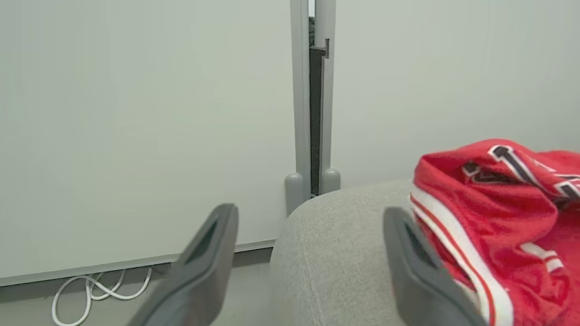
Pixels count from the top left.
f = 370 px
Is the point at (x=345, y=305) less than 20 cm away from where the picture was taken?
no

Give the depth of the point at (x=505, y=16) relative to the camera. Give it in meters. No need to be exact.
Looks like 0.69 m.

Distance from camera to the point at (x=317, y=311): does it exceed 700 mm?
no

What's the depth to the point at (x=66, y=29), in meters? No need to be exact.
I'd estimate 0.60 m.

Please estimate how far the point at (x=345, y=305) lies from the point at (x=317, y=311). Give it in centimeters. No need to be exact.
It comes to 3 cm.

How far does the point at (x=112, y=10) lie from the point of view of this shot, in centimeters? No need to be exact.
60 cm from the camera.

